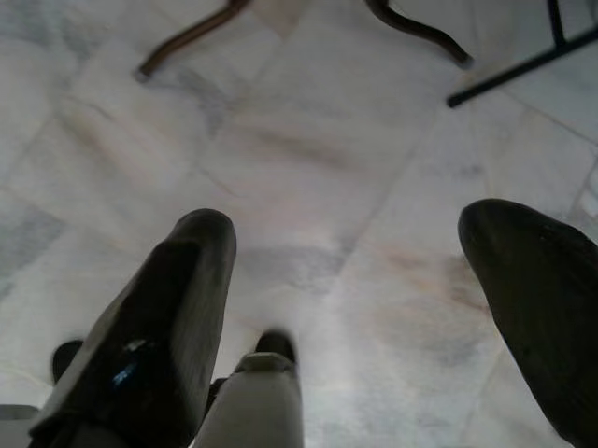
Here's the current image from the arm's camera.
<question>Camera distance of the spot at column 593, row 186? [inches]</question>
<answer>It's about 28.5 in away.</answer>
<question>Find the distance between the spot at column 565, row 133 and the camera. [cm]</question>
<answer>It's roughly 73.5 cm from the lens.</answer>
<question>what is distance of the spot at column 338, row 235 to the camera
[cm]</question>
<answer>Roughly 66.9 cm.</answer>
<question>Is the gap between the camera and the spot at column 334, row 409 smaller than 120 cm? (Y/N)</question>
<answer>Y</answer>
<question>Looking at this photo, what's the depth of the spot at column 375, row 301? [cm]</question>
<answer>Roughly 65.7 cm from the viewpoint.</answer>
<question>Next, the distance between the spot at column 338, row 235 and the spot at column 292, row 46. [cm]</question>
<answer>I get 37.4 cm.</answer>
